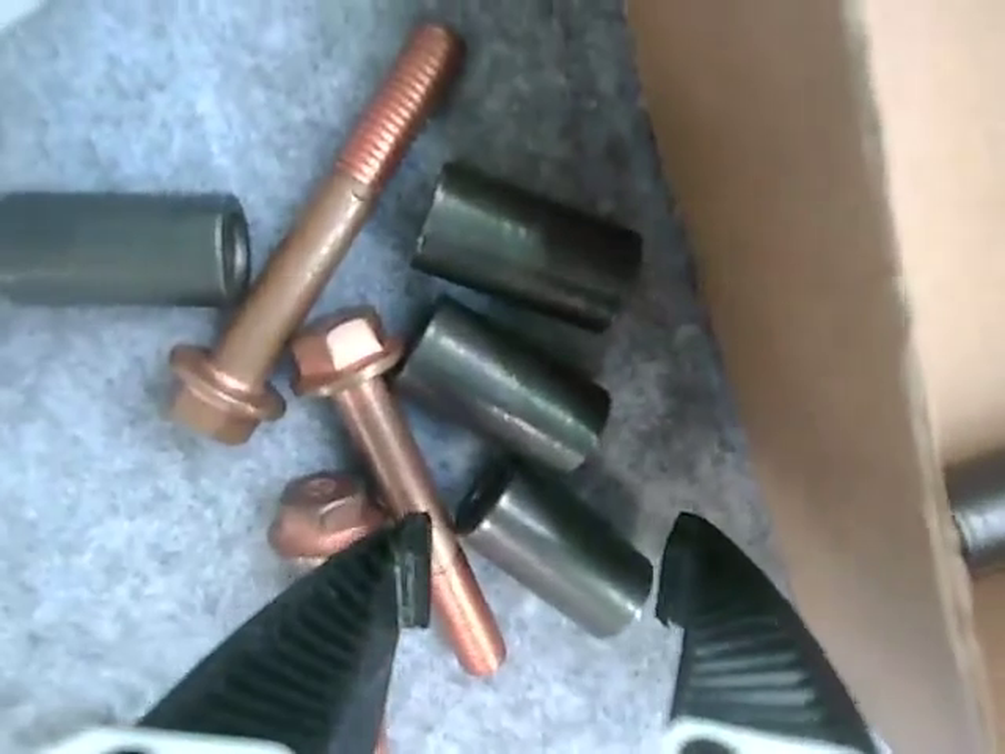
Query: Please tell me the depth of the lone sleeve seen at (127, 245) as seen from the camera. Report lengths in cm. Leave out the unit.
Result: 11.0
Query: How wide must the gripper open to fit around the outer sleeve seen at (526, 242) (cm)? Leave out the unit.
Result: 1.8
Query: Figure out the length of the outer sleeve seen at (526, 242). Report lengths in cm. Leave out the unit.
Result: 3.6
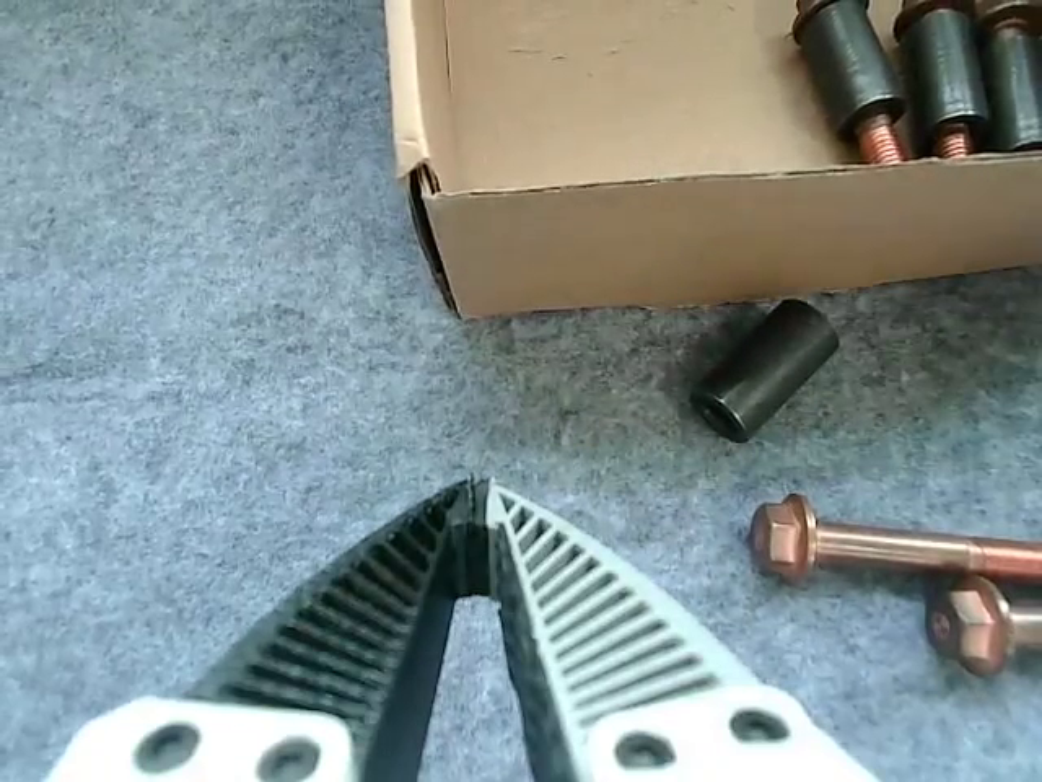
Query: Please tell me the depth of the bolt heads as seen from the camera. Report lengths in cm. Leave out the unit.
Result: 15.9
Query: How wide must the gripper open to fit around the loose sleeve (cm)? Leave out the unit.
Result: 1.7
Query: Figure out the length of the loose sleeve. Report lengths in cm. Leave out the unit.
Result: 3.7
